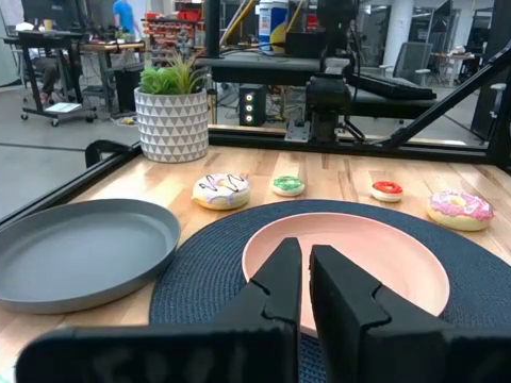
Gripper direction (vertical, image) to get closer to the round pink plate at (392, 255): down.
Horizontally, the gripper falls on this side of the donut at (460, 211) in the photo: left
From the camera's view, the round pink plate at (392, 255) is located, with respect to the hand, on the right.
